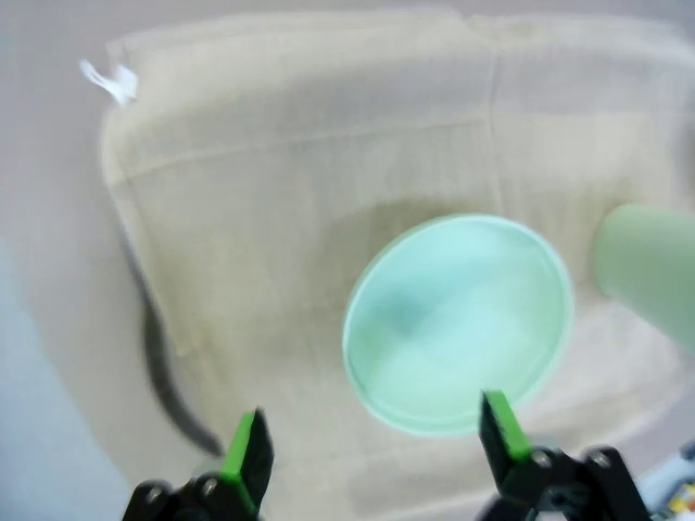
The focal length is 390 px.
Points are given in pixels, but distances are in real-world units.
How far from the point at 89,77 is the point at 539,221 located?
0.907ft

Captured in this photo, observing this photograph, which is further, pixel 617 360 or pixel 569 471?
pixel 617 360

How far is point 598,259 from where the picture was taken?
0.769ft

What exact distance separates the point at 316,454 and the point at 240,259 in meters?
0.145

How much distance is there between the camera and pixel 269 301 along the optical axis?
8.42 inches

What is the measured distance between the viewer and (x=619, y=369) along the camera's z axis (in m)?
0.280

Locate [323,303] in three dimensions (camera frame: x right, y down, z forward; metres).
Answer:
(-0.010, 0.019, 0.219)

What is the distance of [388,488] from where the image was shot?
0.907 ft

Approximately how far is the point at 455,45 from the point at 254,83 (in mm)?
112

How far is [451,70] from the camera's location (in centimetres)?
19.0

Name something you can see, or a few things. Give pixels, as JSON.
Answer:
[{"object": "bowl", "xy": [459, 319]}]

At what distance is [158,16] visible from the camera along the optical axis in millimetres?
159

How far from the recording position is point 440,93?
193 mm

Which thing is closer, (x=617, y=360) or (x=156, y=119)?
(x=156, y=119)

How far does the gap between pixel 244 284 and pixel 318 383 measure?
0.255 feet

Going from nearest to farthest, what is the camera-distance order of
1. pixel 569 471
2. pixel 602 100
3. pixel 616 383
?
pixel 569 471, pixel 602 100, pixel 616 383

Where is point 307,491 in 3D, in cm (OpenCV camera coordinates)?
(-2.5, 16.6, 26.1)

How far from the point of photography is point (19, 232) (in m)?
0.173
